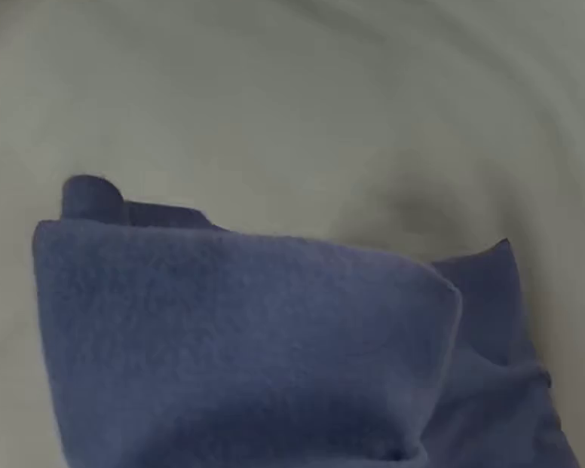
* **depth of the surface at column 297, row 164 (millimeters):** 246
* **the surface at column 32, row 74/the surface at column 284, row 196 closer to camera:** surface at column 284, row 196
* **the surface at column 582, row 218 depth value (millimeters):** 238
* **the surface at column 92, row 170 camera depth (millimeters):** 245
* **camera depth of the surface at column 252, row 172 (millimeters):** 243
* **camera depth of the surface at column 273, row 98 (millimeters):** 269
